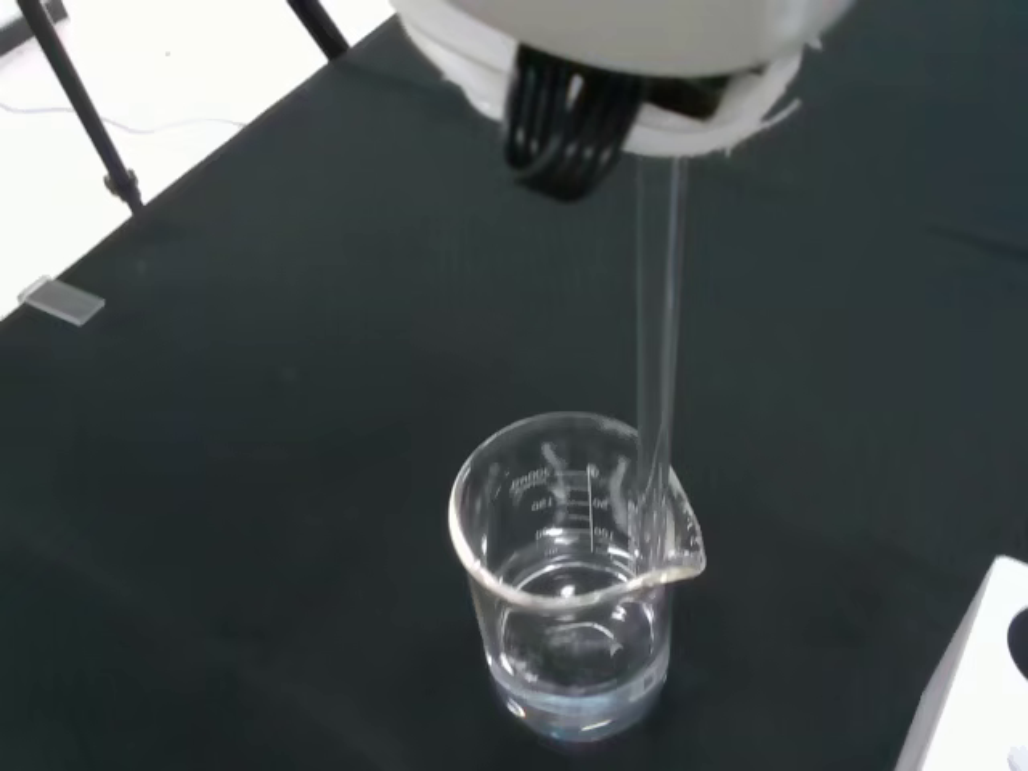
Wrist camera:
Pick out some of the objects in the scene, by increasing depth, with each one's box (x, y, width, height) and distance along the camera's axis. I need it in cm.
1. white box: [896, 557, 132, 214]; 25.6 cm
2. glass beaker: [450, 413, 255, 329]; 35.8 cm
3. clear plastic piece: [19, 278, 87, 48]; 50.8 cm

